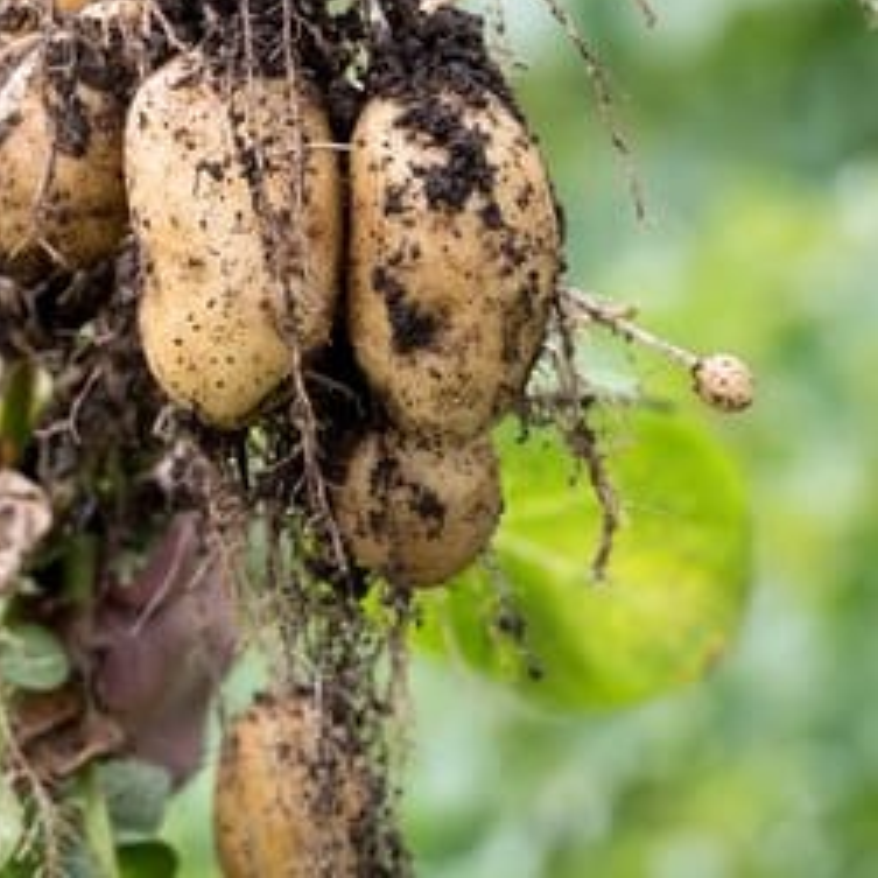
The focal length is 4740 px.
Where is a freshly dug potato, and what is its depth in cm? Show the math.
Location: (232, 232)
Edges: (211, 75), (236, 425)
Size in the image = √((236 − 211)² + (425 − 75)²) = 351 px
Physical size ≈ 6.7 cm
Distance = focal length × physical size / size in the image = 4740 × 6.7 / 351 = 90.5 cm
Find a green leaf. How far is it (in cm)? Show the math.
Location: (641, 578)
Edges: (473, 666), (736, 470)
Size in the image = √((736 − 473)² + (666 − 470)²) = 328 px
Physical size ≈ 7.5 cm
Distance = focal length × physical size / size in the image = 4740 × 7.5 / 328 = 108.4 cm
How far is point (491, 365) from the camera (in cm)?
90.0
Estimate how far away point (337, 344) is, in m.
0.93
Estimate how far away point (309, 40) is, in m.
0.93
